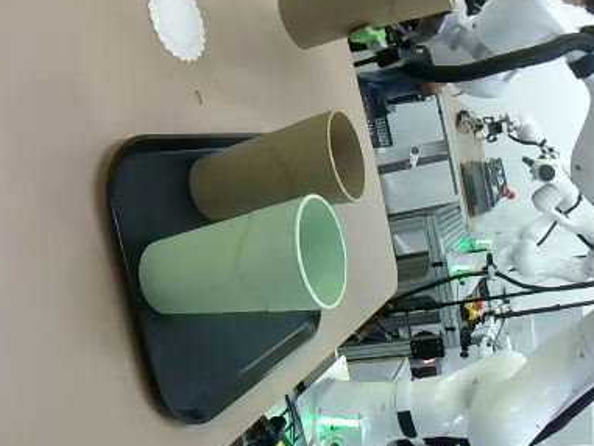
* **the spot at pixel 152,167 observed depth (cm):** 49.7
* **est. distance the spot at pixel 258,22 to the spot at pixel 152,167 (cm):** 33.0
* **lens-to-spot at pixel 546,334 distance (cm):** 216.7
